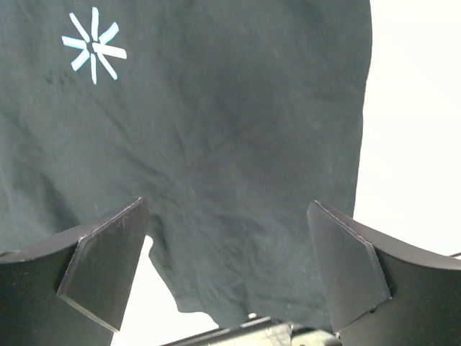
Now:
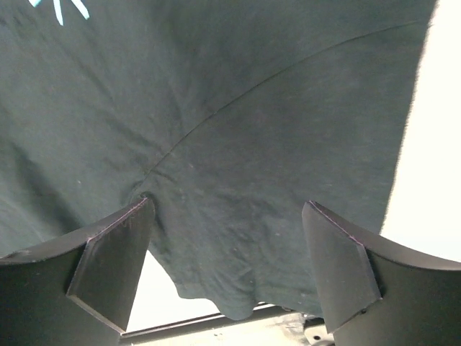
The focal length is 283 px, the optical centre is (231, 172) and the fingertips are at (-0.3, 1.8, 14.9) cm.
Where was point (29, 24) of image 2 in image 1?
[70, 83]
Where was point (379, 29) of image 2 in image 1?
[329, 89]
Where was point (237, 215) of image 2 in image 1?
[230, 232]
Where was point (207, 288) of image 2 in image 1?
[204, 302]
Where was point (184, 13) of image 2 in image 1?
[189, 76]
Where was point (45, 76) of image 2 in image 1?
[77, 121]
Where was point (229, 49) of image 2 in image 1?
[223, 101]
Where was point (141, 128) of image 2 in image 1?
[152, 161]
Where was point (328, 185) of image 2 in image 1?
[303, 206]
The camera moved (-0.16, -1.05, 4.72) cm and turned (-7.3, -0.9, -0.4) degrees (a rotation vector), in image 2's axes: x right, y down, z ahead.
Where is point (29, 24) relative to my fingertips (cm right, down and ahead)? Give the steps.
In image 1: (70, 83)
Lens distortion: small
Without the rotation = (70, 83) rotated by (7.3, 0.9, 0.4) degrees = (69, 41)
Shift in x = 69 - 29 = 40 px
Pixels from centre = 69 - 231 = -162 px
Depth = (focal length * move right - pixels from centre * move ahead) / shift = (283 * (-0.16) - (-162) * 4.72) / 40 = (-45.28 - (-764.64)) / 40 = 719.36 / 40 = 18.0 cm
Right of the camera ≈ -13.0 cm
Down from the camera ≈ -9.5 cm
Offset = (right, down, depth) - fingertips = (-13.0, -9.5, 18.0) - (-0.3, 1.8, 14.9) = (-12.7, -11.3, 3.1) cm
Between the fingers? no
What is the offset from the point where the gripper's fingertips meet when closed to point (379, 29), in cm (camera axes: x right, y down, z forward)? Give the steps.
In image 1: (329, 89)
Lens distortion: small
Without the rotation = (329, 89) rotated by (7.3, 0.9, 0.4) degrees = (340, 48)
Shift in x = 340 - 379 = -39 px
Pixels from centre = 340 - 231 = 109 px
Depth = (focal length * move right - pixels from centre * move ahead) / shift = (283 * (-0.16) - 109 * 4.72) / (-39) = (-45.28 - 514.48) / (-39) = -559.76 / (-39) = 14.4 cm
Right of the camera = (x - centre x) * depth / focal length = (379 - 231) * 14.4 / 283 = 7.5 cm
Down from the camera = (y - centre y) * depth / focal length = (29 - 172) * 14.4 / 283 = -7.3 cm
Offset = (right, down, depth) - fingertips = (7.5, -7.3, 14.4) - (-0.3, 1.8, 14.9) = (7.8, -9.1, -0.5) cm
Between the fingers? no
